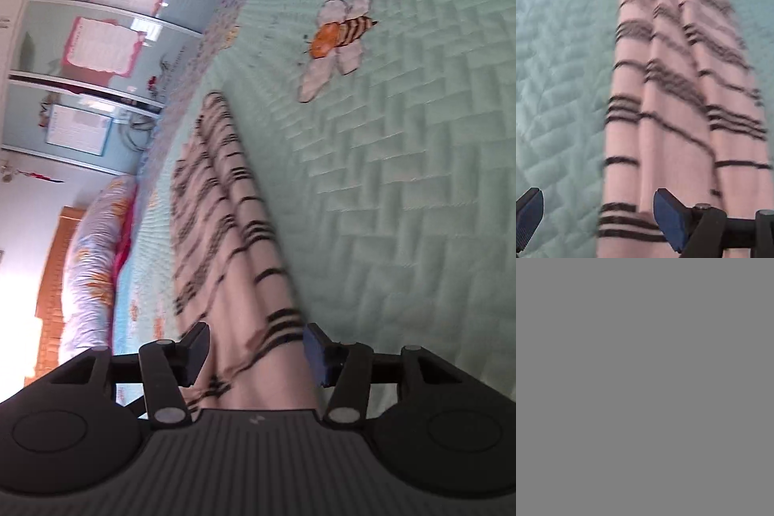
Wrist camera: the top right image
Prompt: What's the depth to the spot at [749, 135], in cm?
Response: 29.1 cm

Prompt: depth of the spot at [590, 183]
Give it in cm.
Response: 19.3 cm

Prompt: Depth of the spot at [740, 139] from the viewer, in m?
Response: 0.279 m

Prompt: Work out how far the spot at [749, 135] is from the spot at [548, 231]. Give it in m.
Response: 0.217 m

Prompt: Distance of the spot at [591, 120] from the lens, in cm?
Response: 21.3 cm

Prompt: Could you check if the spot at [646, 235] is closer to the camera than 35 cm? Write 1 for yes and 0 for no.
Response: 1

